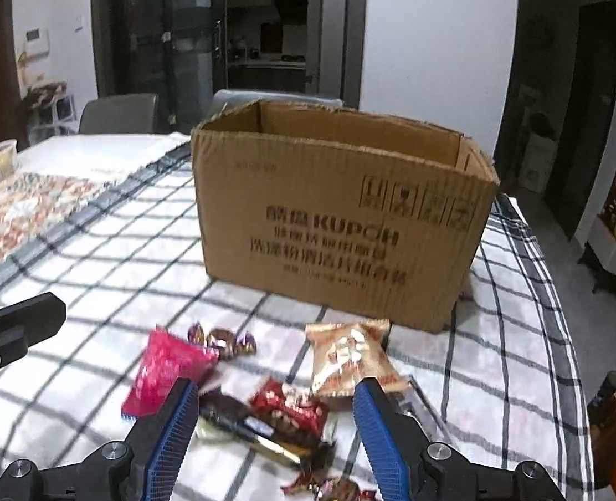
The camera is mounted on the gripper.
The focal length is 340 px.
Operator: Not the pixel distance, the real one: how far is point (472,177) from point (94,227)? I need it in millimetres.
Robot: 451
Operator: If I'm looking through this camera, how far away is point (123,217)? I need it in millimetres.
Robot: 431
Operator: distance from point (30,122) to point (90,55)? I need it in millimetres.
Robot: 635
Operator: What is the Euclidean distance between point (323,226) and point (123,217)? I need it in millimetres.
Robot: 322
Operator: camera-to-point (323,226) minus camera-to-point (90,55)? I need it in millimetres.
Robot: -1264
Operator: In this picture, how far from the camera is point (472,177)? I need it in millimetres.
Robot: 204
